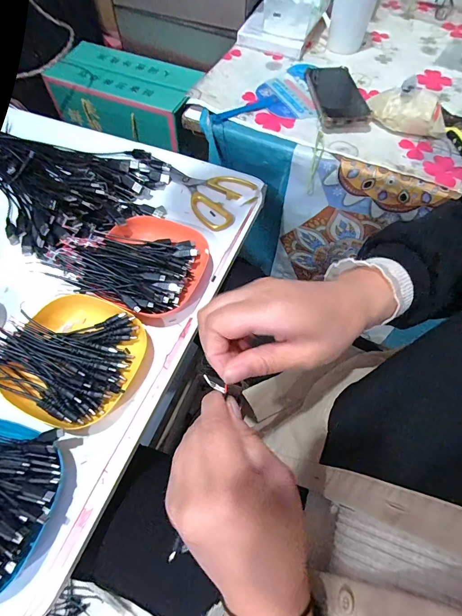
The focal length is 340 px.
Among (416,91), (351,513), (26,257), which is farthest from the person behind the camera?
(416,91)

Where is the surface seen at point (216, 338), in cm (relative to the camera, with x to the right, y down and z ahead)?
(-1.0, 2.1, 23.0)

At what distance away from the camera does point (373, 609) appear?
0.184m

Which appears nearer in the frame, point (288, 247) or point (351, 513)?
point (351, 513)

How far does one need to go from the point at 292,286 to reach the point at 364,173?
0.385 meters

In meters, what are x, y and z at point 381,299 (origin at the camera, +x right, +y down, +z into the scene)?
(0.116, -0.006, 0.264)

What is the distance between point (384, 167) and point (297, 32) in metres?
0.336

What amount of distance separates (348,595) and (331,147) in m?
0.555

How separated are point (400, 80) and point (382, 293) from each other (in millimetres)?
594

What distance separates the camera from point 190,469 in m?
0.195

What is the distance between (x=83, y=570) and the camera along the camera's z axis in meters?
0.358

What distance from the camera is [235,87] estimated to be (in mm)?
608

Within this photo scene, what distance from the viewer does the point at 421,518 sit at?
0.629ft

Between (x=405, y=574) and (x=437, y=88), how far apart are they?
0.756 meters

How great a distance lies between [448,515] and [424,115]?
562 millimetres

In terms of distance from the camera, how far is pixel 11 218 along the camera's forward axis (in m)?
0.489

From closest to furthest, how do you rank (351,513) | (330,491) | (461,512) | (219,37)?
(461,512) < (351,513) < (330,491) < (219,37)

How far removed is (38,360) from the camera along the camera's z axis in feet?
1.184

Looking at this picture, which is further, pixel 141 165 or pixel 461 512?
pixel 141 165

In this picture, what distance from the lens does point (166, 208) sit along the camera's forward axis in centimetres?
50.6

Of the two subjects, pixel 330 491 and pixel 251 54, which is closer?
pixel 330 491

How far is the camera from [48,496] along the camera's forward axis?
0.978 feet

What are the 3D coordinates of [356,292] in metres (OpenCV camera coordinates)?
(0.096, -0.012, 0.261)
